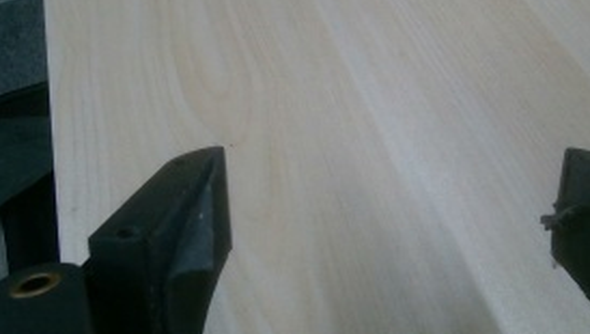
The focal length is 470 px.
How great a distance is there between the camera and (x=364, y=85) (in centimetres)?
17.0

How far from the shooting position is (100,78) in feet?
0.613

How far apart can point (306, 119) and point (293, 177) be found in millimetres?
23

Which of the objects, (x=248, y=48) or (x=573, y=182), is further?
(x=248, y=48)

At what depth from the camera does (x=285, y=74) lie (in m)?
0.177

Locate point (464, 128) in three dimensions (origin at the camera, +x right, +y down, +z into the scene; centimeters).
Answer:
(5.9, -1.3, 15.6)

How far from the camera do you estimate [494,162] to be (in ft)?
0.487

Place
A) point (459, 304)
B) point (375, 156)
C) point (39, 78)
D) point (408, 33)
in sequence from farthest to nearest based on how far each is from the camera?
point (39, 78) > point (408, 33) > point (375, 156) > point (459, 304)

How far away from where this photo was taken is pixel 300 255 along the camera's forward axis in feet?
0.475

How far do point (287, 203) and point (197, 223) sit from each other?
71 mm

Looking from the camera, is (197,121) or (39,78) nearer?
(197,121)

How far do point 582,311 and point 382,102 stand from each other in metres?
0.090

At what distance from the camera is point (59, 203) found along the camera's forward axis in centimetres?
16.4

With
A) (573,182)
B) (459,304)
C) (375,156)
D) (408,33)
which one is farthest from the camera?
(408,33)

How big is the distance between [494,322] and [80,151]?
0.146 meters

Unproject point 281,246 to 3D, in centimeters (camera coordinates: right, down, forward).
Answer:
(-0.4, 2.4, 14.7)

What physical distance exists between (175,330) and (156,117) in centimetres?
11.4

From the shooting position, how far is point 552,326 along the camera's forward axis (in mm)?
124

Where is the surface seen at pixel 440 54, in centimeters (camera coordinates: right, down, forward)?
(5.6, -4.3, 17.2)

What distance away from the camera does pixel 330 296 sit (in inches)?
5.43

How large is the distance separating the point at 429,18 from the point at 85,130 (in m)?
0.137

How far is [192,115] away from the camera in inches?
6.84

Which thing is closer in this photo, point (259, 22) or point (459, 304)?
point (459, 304)
